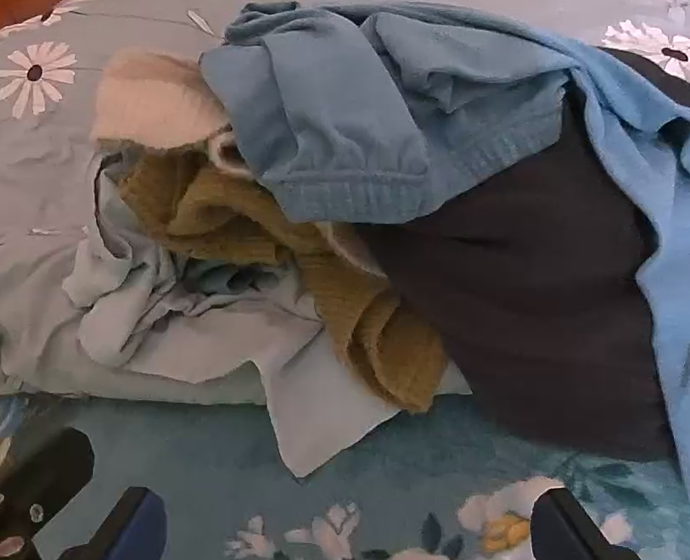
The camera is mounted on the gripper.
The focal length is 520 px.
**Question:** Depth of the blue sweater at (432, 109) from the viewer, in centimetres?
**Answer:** Depth: 27.2 cm.

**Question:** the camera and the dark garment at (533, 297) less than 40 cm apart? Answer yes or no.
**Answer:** Yes.

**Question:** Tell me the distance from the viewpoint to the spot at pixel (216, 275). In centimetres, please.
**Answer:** Roughly 37.0 cm from the viewpoint.

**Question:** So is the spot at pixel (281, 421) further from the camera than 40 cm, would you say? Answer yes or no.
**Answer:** No.

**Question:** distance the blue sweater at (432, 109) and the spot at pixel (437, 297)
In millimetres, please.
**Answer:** Roughly 104 mm.

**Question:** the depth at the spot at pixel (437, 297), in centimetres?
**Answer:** The spot at pixel (437, 297) sits about 28.3 cm away.

